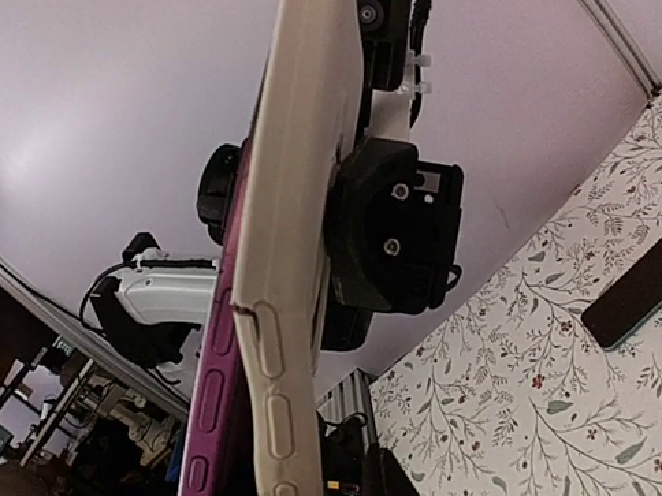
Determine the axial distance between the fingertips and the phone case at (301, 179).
About 9 mm, forward only.
